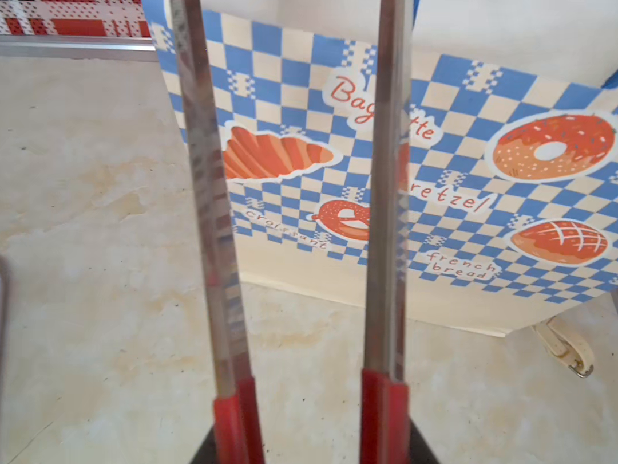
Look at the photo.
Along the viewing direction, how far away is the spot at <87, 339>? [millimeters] approx. 354 millimeters
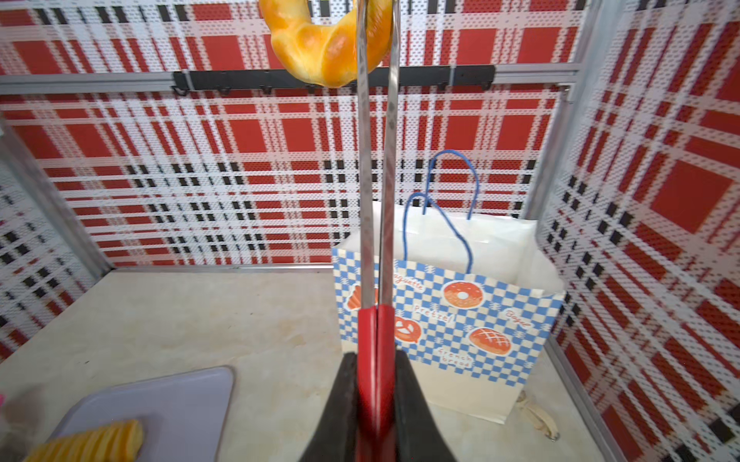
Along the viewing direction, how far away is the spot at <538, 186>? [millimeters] approx. 604 millimeters
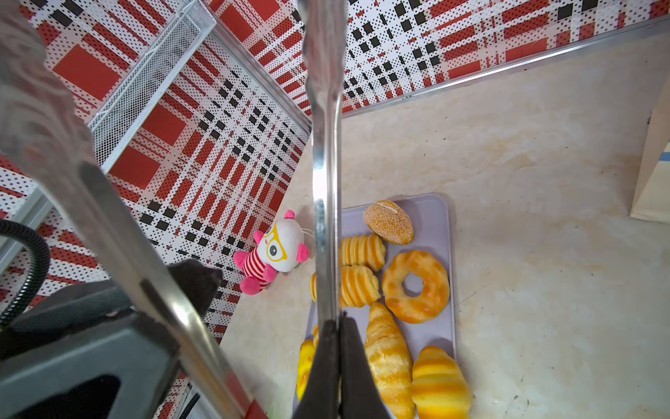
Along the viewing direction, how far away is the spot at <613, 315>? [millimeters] approx. 251 millimeters
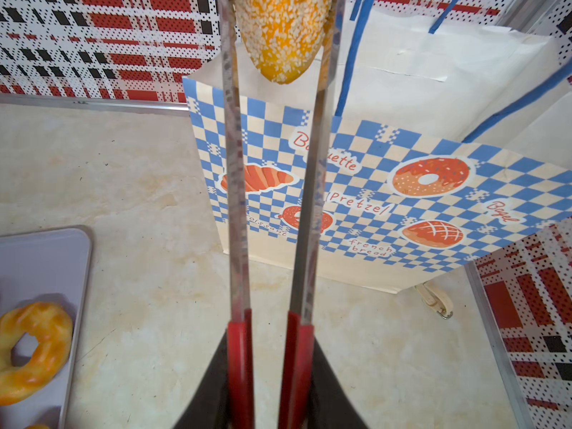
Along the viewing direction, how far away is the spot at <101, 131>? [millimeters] approx. 454 millimeters
